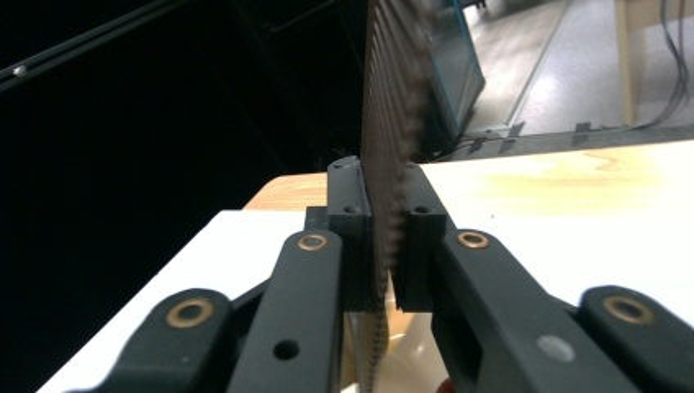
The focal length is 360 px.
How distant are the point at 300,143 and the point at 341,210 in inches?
52.46

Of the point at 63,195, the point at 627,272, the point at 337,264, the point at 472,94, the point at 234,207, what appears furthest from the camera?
the point at 472,94

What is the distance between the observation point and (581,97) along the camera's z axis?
1.526 metres

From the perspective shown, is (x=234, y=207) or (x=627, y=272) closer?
(x=627, y=272)

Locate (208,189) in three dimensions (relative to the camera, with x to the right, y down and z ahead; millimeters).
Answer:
(-470, -23, 1212)

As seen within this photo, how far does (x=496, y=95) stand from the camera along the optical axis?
6.194 ft

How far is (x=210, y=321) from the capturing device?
0.056 meters

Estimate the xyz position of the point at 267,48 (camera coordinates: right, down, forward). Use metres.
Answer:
(-0.269, -0.502, 1.207)

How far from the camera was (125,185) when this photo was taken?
1036mm

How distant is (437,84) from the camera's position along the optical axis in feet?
4.665

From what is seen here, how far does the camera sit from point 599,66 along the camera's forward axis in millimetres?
1643

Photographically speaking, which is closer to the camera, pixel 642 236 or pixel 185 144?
pixel 642 236

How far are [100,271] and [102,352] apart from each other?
0.781m

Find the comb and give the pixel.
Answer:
(392, 123)

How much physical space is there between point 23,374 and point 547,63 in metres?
2.466

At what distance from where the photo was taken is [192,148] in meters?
1.163

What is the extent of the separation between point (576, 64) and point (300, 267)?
84.88 inches

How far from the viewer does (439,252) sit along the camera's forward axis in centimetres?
7.8
